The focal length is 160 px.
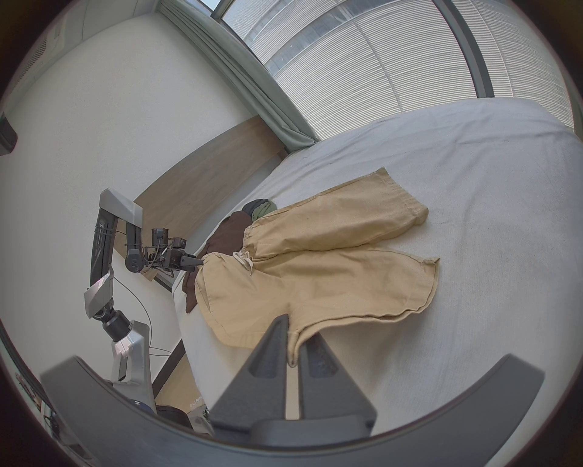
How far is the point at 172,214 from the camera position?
81.9 centimetres

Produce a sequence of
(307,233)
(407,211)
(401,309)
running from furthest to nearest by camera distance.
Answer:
(307,233) > (407,211) > (401,309)

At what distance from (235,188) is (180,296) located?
0.794m

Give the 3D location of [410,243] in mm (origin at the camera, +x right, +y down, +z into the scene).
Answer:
(185, 15, 208)

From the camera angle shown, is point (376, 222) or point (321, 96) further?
point (321, 96)

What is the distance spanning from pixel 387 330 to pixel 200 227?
1.077m

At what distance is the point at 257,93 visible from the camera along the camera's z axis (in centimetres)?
95.9

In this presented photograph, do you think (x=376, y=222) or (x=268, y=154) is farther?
(x=268, y=154)

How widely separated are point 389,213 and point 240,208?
0.802 metres

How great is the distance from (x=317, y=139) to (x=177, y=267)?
4.407 feet

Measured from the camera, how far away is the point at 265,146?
48.90 inches

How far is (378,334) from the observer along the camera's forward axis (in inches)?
6.07

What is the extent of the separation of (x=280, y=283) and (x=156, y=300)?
1032 mm

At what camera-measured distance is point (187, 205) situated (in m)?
0.878

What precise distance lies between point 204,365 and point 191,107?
1.476 meters

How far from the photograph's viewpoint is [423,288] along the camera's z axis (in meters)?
0.145

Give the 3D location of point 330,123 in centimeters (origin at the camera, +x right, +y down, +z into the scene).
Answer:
(32.4, -90.2, 109.9)

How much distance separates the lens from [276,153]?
132.1 cm

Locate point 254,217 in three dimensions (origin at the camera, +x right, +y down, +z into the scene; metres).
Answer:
(-0.143, -0.067, 0.605)

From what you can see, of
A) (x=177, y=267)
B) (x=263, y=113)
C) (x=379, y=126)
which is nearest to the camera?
(x=177, y=267)

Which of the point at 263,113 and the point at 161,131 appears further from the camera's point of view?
the point at 263,113

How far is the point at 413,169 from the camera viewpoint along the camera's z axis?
0.313 m

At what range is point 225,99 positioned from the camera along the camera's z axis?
3.303 feet
